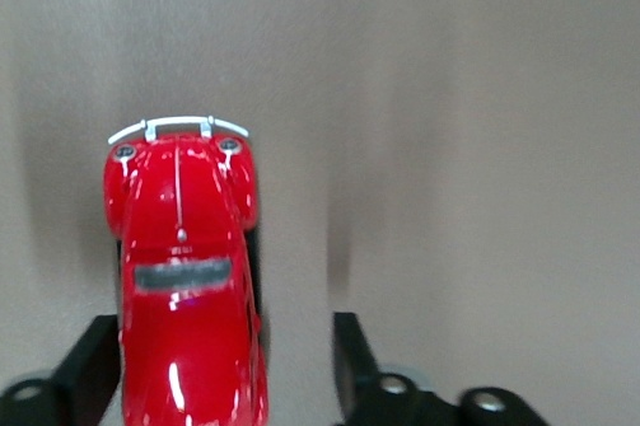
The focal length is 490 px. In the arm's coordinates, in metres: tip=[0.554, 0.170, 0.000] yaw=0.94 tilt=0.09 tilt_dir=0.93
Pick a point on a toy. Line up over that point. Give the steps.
Toy: at (181, 271)
Going straight down, the gripper lands at: (227, 334)
Gap right in the picture: about -0.012 m
Gap up in the picture: about 0.032 m
Picture right, in the arm's axes = (cos(yaw), sin(yaw)) = (cos(0.94), sin(0.94)) = (0.590, 0.808)
Picture up, in the arm's axes = (-sin(yaw), cos(yaw)) = (-0.808, 0.590)
Move = gap right * picture right + gap up * picture up = -0.012 * (0.590, 0.808) + 0.032 * (-0.808, 0.590) = (-0.033, 0.009) m
Goal = tip + move = (0.554, 0.170) + (-0.033, 0.009) = (0.521, 0.179) m
Length of the move = sqrt((-0.033)^2 + 0.009^2) = 0.034 m
Lined up already (within 0.02 m)? 0.034 >= 0.02, so no
